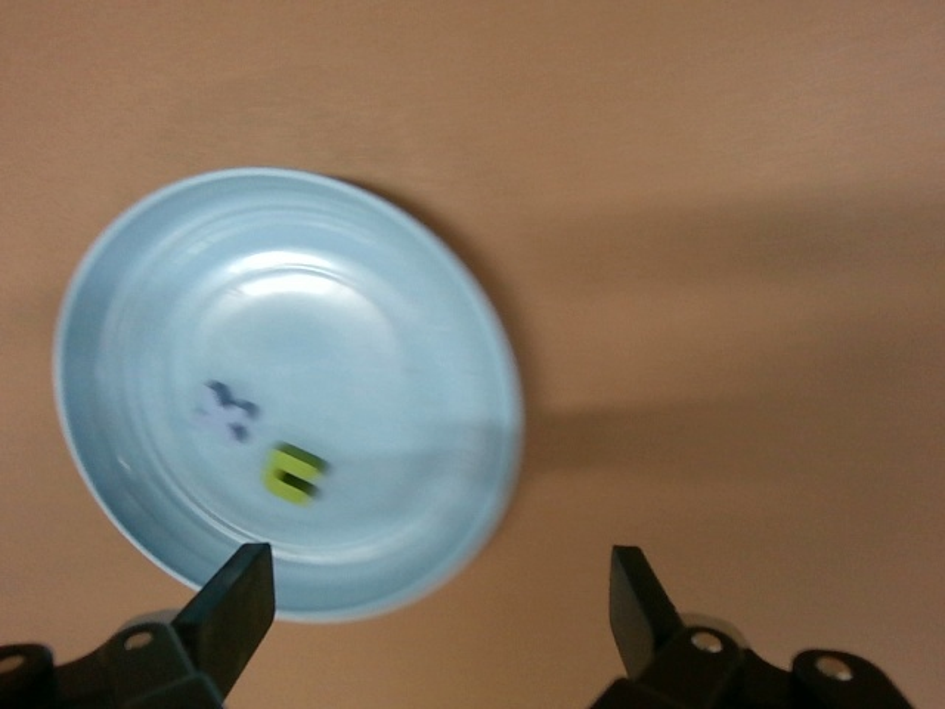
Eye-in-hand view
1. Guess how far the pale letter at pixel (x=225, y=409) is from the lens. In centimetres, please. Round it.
About 26 centimetres
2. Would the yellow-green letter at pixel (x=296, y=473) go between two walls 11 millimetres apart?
No
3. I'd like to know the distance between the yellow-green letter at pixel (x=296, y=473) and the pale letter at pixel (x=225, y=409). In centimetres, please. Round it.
About 4 centimetres
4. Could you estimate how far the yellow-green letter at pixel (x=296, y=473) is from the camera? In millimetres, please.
About 263 millimetres
